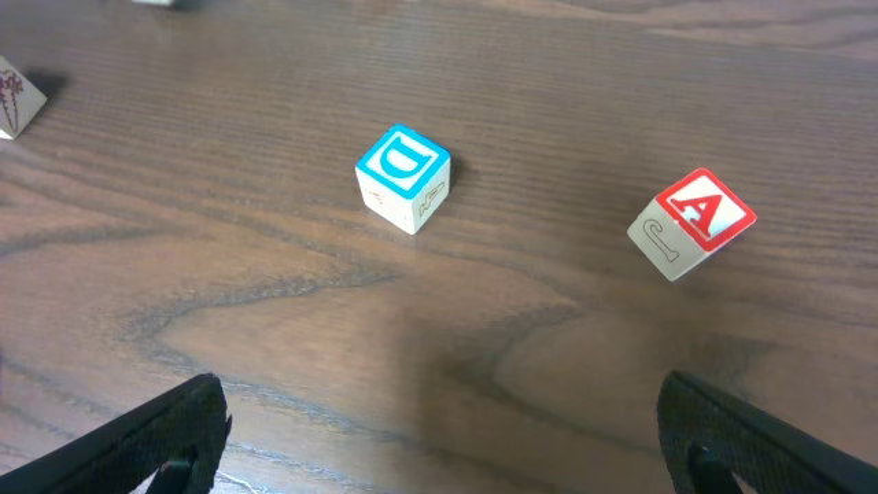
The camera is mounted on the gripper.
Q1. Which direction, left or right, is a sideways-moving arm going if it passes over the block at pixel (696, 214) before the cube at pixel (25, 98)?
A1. Left

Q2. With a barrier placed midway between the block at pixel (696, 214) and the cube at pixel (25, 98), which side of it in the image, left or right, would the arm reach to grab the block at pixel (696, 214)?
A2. Right

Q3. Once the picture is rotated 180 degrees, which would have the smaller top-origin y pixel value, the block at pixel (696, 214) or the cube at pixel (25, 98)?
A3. The block

